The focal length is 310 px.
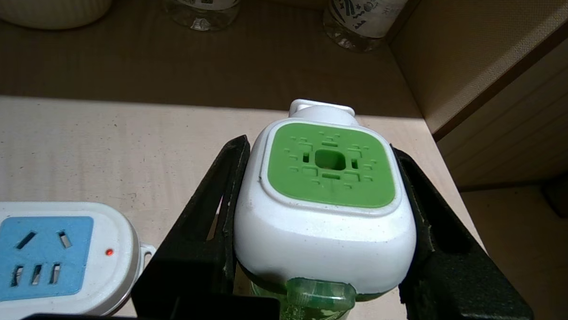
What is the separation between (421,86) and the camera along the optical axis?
0.307 meters

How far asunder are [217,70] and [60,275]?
0.184 m

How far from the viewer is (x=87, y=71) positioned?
22.3 centimetres

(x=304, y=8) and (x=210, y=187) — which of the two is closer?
(x=210, y=187)

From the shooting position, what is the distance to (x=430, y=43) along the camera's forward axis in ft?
0.970

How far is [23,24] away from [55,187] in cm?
13.4

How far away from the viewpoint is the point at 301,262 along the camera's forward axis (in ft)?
0.242

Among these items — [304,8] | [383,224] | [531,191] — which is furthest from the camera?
[531,191]

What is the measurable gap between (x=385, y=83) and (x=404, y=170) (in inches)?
9.41

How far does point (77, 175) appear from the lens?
0.603ft

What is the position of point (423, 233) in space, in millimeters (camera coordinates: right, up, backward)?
(37, -19, -80)

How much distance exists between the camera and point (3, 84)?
199 millimetres

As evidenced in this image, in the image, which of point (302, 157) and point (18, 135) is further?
point (18, 135)

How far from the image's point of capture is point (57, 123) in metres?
0.197

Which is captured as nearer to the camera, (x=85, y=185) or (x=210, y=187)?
(x=210, y=187)

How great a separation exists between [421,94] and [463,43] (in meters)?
0.060

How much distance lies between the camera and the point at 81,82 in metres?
0.217

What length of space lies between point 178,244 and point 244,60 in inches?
9.03

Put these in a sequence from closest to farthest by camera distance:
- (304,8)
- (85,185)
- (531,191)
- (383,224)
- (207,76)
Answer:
1. (383,224)
2. (85,185)
3. (207,76)
4. (304,8)
5. (531,191)

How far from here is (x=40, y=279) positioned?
0.130 m

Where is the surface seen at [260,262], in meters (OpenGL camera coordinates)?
(-0.006, -0.026, -0.076)

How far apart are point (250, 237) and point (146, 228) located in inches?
5.05

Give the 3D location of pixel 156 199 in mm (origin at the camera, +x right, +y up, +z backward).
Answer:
(-80, -25, -190)
